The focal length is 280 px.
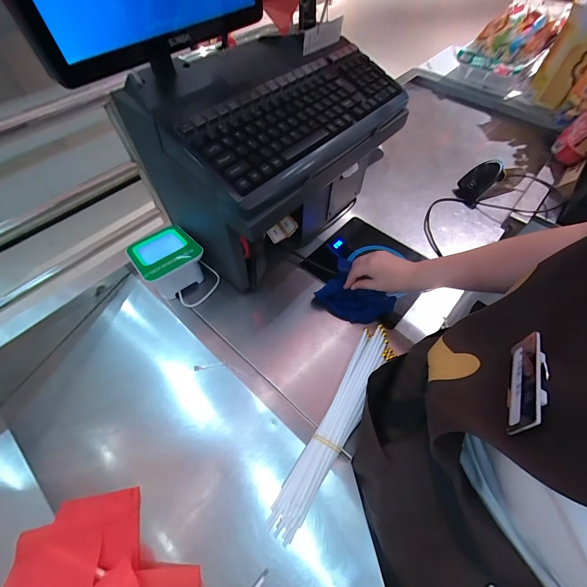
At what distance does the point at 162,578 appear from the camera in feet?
1.268

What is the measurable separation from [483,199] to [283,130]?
0.606 metres

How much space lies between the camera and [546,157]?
78.0 centimetres

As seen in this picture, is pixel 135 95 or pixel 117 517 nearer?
pixel 135 95

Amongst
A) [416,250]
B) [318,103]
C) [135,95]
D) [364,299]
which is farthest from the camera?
[416,250]

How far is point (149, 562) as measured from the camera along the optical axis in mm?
398

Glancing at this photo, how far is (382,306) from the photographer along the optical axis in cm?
51.9

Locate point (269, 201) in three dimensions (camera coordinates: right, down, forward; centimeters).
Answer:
(-3.1, -11.8, 36.1)

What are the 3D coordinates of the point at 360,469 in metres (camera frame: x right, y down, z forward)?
(0.093, 0.243, 0.390)

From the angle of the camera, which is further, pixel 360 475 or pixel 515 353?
pixel 360 475

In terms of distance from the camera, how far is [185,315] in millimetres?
516

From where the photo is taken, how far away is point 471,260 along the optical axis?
0.416m

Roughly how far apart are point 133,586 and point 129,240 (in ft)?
3.708

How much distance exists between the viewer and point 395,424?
34.4 centimetres

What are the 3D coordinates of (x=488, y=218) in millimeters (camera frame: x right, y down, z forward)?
(460, -176, 668)

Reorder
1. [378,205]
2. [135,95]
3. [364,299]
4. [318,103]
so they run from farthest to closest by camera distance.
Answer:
[378,205] → [364,299] → [318,103] → [135,95]

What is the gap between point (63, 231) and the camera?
181.5 centimetres

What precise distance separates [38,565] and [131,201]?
1.769m

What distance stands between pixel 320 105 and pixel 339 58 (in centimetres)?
12.7

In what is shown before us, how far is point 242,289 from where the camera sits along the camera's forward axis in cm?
54.8

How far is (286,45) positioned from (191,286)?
439 mm

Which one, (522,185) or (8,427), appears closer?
(8,427)

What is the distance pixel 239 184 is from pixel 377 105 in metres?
0.290
